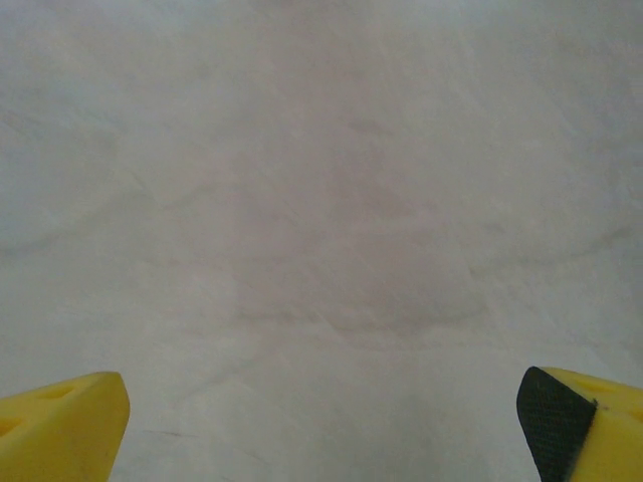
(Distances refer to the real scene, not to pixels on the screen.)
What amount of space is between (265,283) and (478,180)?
6.26 inches

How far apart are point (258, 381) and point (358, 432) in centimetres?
6.6

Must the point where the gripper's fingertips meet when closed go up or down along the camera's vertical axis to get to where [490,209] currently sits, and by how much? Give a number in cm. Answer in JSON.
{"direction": "up", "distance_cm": 5.6}

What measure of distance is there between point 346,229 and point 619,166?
0.18 m

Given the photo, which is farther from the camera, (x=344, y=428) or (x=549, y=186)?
(x=549, y=186)

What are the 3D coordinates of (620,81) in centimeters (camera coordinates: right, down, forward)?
(21.0, -11.1, 27.0)

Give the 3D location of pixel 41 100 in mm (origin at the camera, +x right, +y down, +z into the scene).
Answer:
(-284, -146, 404)

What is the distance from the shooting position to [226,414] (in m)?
0.24

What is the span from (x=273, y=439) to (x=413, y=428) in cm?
7.9

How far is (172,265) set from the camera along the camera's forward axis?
0.29m

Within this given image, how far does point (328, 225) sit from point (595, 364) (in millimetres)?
173

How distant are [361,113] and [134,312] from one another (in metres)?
0.23

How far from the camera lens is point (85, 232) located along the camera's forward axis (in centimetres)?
32.0

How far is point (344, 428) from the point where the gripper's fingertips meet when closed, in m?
0.15

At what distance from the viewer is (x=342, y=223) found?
27.3 centimetres

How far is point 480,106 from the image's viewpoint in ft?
0.94

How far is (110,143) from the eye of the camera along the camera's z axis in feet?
1.17

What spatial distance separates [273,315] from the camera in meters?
0.26

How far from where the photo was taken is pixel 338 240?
0.880 ft

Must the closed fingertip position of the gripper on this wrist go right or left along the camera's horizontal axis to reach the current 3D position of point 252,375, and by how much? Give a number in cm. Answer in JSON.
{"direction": "left", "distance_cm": 4.1}

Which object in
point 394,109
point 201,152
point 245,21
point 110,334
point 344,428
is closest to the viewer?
point 344,428

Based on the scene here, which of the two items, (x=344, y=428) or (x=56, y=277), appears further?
(x=56, y=277)

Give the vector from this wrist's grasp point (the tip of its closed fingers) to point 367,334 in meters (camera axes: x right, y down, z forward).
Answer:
(0.029, 0.021, 0.146)

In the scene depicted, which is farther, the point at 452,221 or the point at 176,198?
the point at 176,198

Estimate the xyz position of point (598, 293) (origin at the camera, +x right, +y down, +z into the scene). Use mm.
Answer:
(158, 29, 220)

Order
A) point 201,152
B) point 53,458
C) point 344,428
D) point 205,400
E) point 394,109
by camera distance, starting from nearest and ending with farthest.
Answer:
1. point 53,458
2. point 344,428
3. point 205,400
4. point 394,109
5. point 201,152

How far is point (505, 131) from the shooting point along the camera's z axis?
0.899 feet
